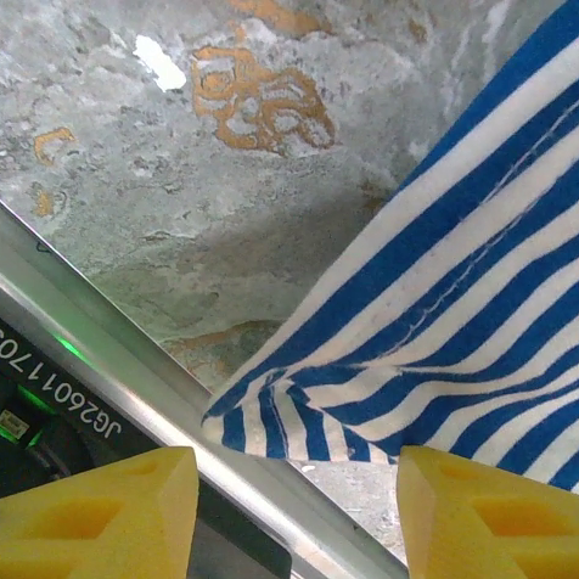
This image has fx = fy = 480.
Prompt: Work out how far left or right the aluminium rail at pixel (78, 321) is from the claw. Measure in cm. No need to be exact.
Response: Left by 5 cm

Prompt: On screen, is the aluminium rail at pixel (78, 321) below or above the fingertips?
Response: Above

